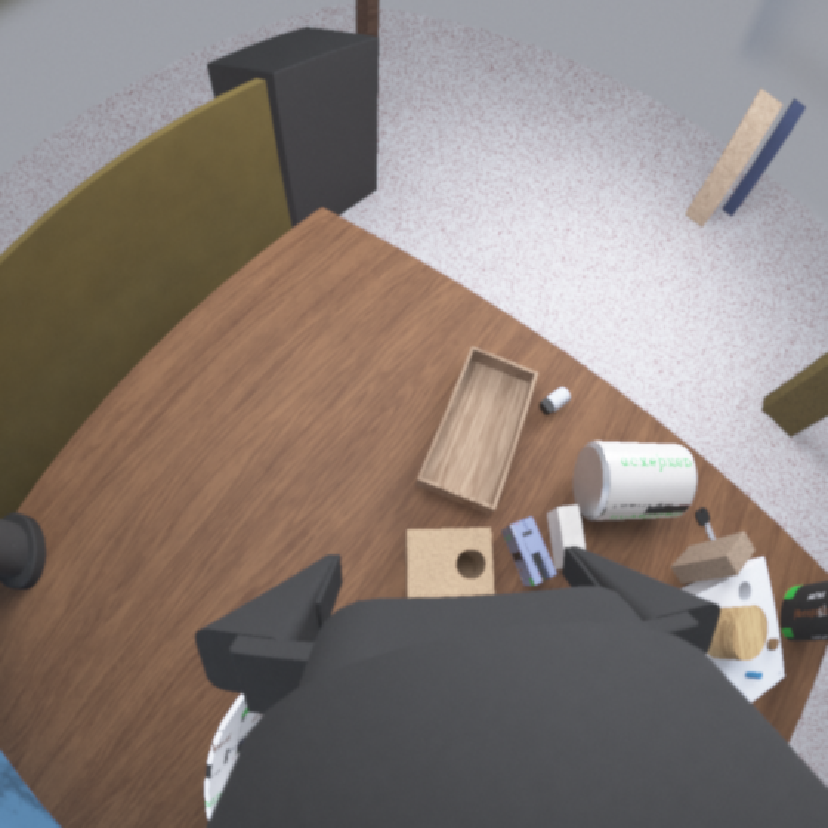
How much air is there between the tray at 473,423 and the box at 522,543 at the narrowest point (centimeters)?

1.9 cm.

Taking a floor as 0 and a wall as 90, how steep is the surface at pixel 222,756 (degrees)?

88 degrees.

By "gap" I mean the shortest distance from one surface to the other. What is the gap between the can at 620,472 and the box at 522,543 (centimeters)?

5.1 cm.

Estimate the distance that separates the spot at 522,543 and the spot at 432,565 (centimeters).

8.4 cm.

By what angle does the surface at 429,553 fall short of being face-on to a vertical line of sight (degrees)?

0 degrees.

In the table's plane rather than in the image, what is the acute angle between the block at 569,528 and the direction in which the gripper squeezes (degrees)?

86 degrees.

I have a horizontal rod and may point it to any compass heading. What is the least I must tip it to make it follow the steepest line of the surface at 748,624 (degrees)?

0 degrees.

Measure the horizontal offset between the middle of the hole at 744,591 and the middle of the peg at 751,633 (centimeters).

5.2 cm.

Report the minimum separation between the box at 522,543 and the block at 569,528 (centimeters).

1.2 cm.

